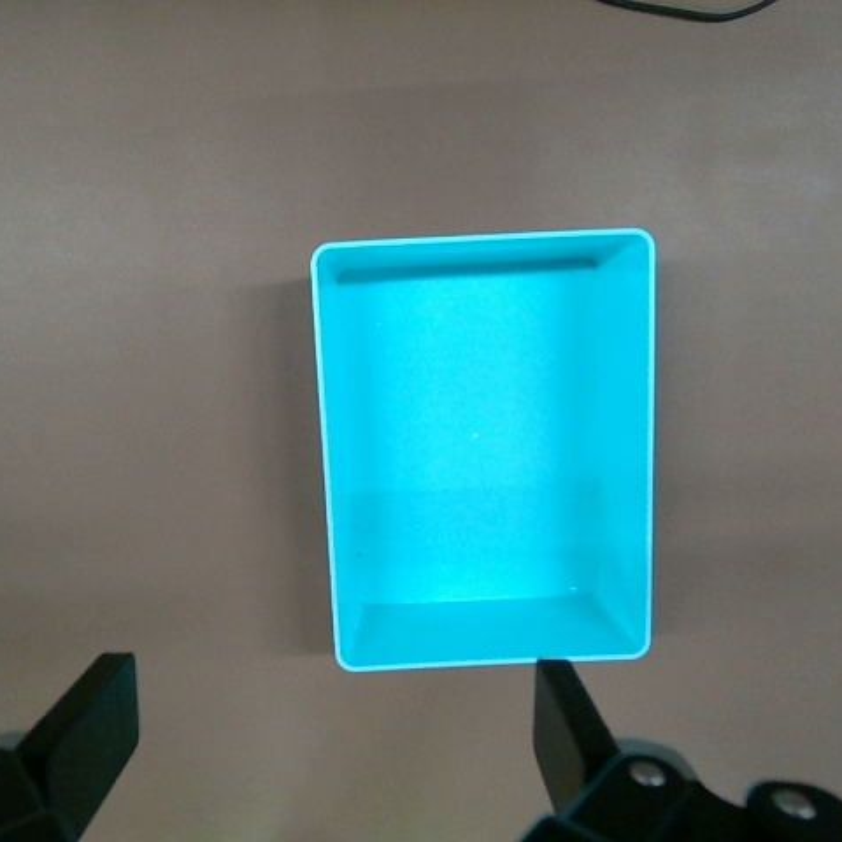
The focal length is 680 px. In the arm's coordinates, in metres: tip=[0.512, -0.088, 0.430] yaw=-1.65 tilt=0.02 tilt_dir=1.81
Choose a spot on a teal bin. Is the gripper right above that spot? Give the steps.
Teal bin: pixel (485, 363)
Where the gripper would land: (379, 433)
Error right in the image ≈ 0.090 m
Error up in the image ≈ 0.058 m
Image right, in the arm's axes = (cos(yaw), sin(yaw)) = (cos(-1.65), sin(-1.65)) = (-0.079, -0.997)
Image up, in the arm's axes = (-sin(yaw), cos(yaw)) = (0.997, -0.079)
Move = error right * image right + error up * image up = 0.090 * (-0.079, -0.997) + 0.058 * (0.997, -0.079) = (0.051, -0.094) m
Goal = tip + move = (0.512, -0.088) + (0.051, -0.094) = (0.563, -0.182) m
Distance to move = sqrt(0.051^2 + (-0.094)^2) = 0.107 m
Lined up (within 0.02 m)? 0.107 >= 0.02, so no
